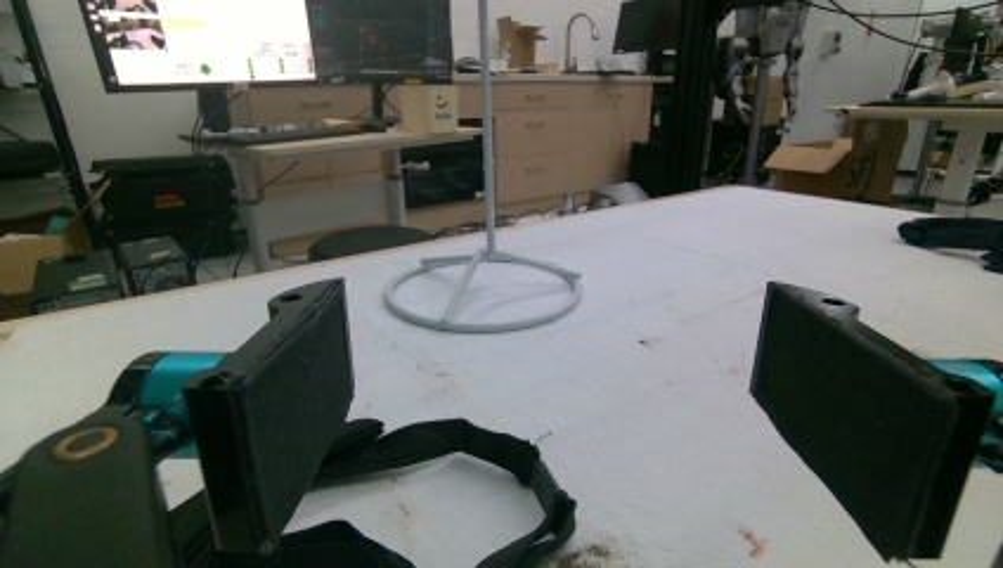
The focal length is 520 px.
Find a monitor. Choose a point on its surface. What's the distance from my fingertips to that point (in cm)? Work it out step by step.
Where the fingertips would meet: pixel (545, 317), depth ~ 11.4 cm
Monitor: pixel (171, 43), depth ~ 136.5 cm
Ahead = object depth - fingertip depth = 136.5 - 11.4 = 125.1 cm
Right of the fingertips ~ -89.6 cm
Down from the fingertips ~ -65.1 cm
Distance = sqrt(ahead**2 + right**2 + down**2) = sqrt(125.1**2 + (-89.6)**2 + (-65.1)**2) = 167.1 cm
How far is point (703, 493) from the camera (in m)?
0.182
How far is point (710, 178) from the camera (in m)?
3.675
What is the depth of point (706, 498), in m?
0.180
